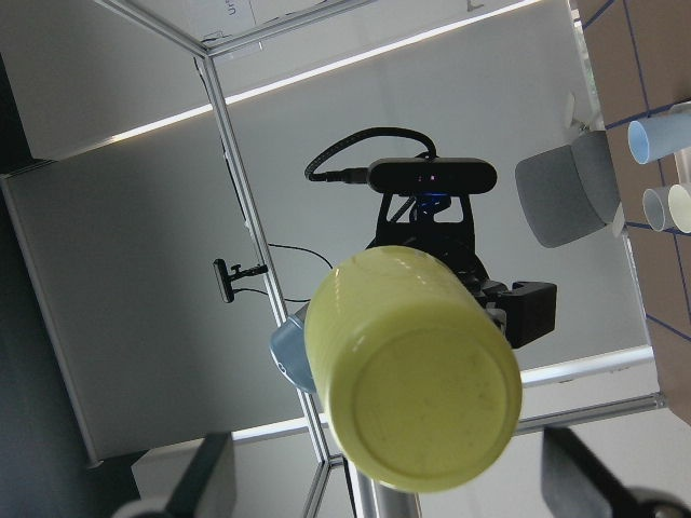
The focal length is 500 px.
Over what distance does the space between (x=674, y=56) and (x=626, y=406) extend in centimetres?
88.1

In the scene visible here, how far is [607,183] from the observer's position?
6.349 feet

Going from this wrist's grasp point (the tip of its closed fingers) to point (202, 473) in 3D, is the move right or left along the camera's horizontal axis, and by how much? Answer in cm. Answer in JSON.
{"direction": "left", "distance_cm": 4.7}

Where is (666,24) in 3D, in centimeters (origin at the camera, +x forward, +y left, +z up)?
(83.2, -53.3, 39.3)

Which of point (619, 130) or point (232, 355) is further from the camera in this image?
point (232, 355)

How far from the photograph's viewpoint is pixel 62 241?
2865 millimetres

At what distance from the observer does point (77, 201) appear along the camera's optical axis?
110.72 inches

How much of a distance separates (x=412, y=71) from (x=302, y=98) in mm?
559

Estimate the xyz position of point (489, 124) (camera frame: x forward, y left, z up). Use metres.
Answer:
(2.383, -0.673, 0.638)

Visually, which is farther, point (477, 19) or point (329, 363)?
point (477, 19)

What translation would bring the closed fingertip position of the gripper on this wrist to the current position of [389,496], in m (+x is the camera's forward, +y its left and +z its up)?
(0.367, -0.032, -0.192)

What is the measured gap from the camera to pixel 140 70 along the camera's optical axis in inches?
103.34

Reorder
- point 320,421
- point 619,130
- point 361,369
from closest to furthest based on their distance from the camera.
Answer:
point 361,369 < point 619,130 < point 320,421

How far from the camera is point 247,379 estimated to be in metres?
2.79

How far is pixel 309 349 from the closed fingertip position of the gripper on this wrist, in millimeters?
45

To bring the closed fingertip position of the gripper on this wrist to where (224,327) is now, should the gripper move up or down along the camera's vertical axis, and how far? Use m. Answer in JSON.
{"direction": "down", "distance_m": 0.320}

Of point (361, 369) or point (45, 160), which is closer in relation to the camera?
point (361, 369)

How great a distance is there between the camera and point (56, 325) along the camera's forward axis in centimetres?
295.6

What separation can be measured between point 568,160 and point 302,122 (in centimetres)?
126.6

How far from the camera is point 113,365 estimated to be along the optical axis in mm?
2928

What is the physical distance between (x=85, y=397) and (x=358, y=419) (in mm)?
3337

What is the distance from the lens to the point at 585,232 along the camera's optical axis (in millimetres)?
2030

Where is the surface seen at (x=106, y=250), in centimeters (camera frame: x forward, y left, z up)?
(282.6, 135.9, 4.6)

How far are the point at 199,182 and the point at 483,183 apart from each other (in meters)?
2.50

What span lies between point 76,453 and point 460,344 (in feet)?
11.13

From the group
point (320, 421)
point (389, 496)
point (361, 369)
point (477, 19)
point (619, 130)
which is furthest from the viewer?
point (477, 19)

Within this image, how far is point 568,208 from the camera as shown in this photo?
2063mm
